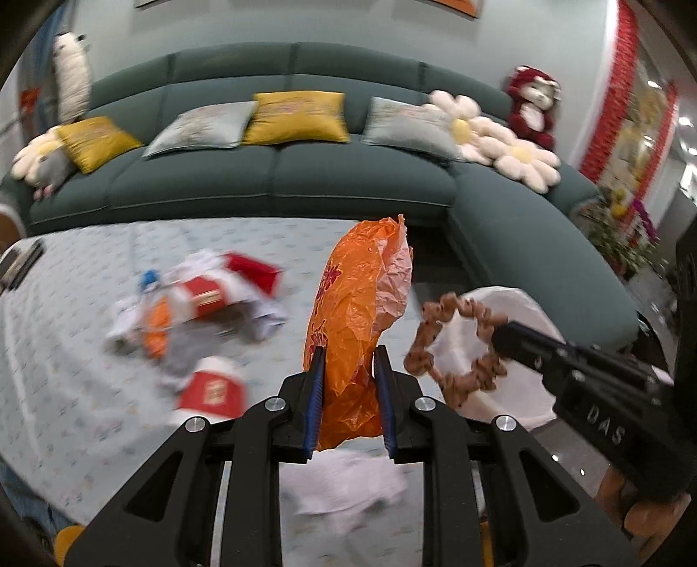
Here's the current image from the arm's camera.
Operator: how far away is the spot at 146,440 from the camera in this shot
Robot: 197 millimetres.
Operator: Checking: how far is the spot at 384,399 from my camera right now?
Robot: 83 millimetres.
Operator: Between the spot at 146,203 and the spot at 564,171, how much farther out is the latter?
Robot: 346 millimetres.
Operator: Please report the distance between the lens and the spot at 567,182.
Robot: 1054 millimetres.
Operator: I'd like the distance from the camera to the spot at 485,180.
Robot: 1011 millimetres.
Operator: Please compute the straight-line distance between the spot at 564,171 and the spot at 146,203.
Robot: 2056 millimetres.
